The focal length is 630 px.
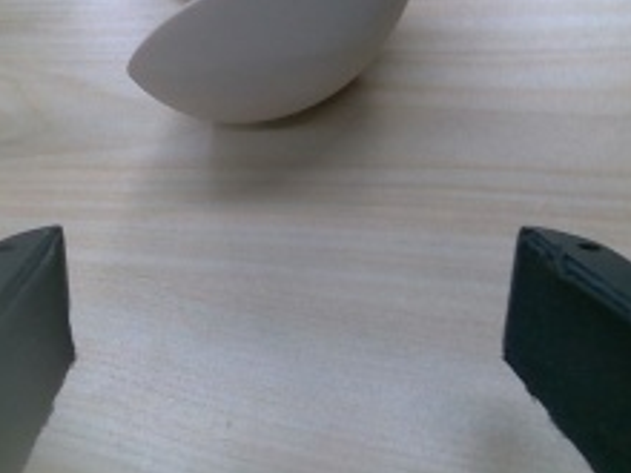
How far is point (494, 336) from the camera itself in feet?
0.47

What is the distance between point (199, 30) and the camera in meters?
0.14

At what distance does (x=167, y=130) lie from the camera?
0.19m

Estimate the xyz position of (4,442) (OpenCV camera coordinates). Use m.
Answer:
(-0.037, 0.025, 0.071)

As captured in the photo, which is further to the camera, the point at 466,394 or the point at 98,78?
the point at 98,78

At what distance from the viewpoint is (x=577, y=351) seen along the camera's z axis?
0.09 meters

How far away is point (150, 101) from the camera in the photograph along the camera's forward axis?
20.0 centimetres

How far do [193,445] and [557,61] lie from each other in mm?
141

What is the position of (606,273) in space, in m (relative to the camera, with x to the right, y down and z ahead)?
(0.036, 0.005, 0.083)

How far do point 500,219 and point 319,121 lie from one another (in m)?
0.06

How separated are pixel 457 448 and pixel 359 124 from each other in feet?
0.30

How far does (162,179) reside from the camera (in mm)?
182

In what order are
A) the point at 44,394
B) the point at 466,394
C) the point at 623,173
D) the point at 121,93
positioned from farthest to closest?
the point at 121,93 > the point at 623,173 > the point at 466,394 > the point at 44,394

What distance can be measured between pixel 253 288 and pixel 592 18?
125 mm

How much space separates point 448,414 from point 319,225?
0.06m

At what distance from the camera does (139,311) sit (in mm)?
159

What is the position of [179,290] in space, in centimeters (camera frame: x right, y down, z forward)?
(-3.6, 1.4, 16.1)

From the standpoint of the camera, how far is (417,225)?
16.1 centimetres

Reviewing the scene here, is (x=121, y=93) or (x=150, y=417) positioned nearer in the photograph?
(x=150, y=417)

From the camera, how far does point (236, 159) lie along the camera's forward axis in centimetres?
18.1

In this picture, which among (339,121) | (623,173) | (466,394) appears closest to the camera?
(466,394)

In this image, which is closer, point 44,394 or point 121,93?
point 44,394
